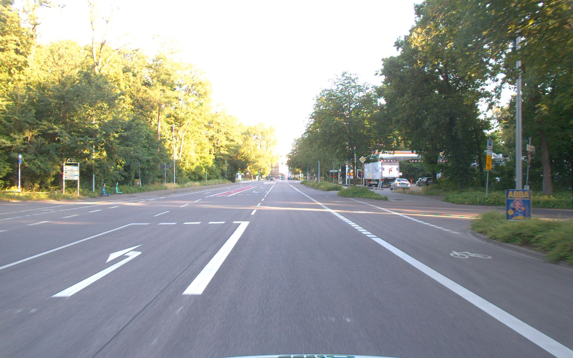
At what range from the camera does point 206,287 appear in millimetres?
6665

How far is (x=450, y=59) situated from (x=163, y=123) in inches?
2474

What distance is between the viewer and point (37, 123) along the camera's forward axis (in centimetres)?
3717

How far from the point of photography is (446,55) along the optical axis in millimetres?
10321

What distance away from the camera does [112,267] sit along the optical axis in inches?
328

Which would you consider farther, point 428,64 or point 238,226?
point 238,226

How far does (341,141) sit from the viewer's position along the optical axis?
39.1 meters

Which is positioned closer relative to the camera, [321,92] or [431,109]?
[431,109]

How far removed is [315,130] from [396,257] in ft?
109

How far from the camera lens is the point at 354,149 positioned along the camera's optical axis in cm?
3949

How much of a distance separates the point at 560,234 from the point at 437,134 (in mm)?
34007

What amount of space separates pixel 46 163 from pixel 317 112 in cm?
2098

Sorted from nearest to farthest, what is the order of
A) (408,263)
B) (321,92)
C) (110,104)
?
(408,263), (110,104), (321,92)

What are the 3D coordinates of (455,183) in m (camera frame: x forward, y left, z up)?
(44.00, -14.98, -0.61)

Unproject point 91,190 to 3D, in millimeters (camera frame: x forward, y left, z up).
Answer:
(39587, 16373, -1143)

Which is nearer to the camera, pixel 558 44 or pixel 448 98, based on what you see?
pixel 558 44

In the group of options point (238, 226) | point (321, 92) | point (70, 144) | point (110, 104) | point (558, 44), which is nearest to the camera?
point (558, 44)

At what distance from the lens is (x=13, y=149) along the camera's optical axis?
36.7 meters

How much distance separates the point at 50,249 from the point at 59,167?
28666mm

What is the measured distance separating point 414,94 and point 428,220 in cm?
2689

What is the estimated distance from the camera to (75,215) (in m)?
20.7

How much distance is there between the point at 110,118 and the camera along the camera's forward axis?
4063 centimetres

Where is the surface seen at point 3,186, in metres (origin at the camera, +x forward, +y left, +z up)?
(34.78, 20.74, -0.71)
